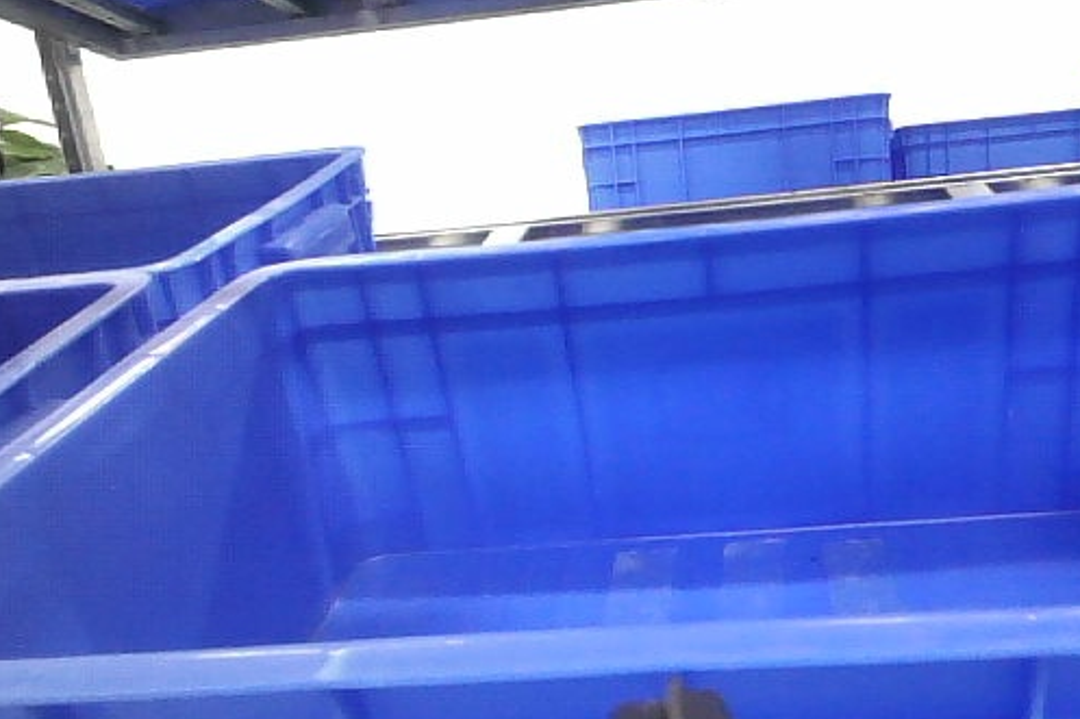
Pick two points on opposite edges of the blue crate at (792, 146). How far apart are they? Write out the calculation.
True size ≈ 39.7 cm
Opposite edges: (584, 169), (889, 136)
Size in pixels = √((889 - 584)² + (169 - 136)²) = 307 px
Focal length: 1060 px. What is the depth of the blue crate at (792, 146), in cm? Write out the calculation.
Depth = focal length × true size / size in pixels = 1060 × 39.7 / 307 = 137.1 cm
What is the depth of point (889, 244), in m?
0.464
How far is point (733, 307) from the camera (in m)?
0.482
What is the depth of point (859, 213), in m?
0.465
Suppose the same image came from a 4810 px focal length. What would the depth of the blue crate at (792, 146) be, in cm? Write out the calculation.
Depth = focal length × true size / size in pixels = 4810 × 39.7 / 307 = 622.0 cm
